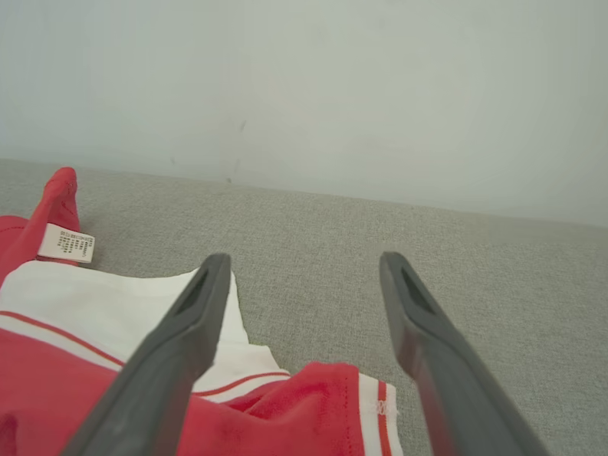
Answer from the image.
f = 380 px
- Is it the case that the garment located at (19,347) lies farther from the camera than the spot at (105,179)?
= No
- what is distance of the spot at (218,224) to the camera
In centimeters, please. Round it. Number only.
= 32
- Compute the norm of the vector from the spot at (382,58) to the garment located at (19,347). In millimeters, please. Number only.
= 431
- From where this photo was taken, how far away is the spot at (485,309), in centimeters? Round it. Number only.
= 25
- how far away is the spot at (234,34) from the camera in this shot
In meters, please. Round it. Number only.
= 0.46
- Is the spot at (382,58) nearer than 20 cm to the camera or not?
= No
